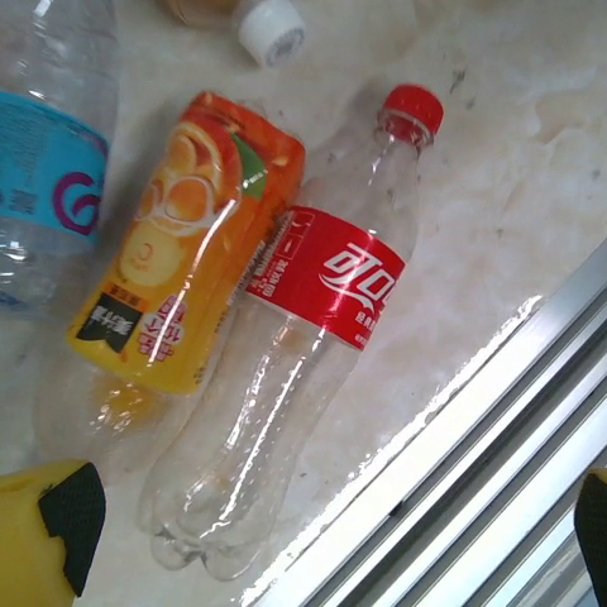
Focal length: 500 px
Someone sees this photo directly on a screen. Which half, right or left, should they look at to find the red cap at 415,105?
Right
If the orange-labelled bottle at 181,253 were dragged vertically to the bottom of the photo, would the bottom-left quarter contain it?
Yes
